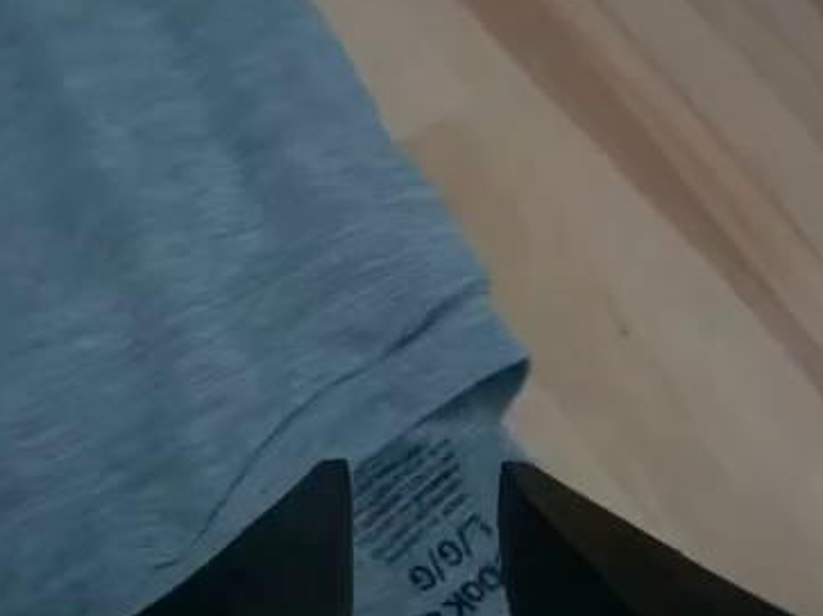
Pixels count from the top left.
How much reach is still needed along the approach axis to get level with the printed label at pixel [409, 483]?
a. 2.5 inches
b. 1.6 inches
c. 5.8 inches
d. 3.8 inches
a. 2.5 inches
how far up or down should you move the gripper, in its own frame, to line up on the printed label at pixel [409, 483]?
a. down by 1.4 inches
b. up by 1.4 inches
a. down by 1.4 inches
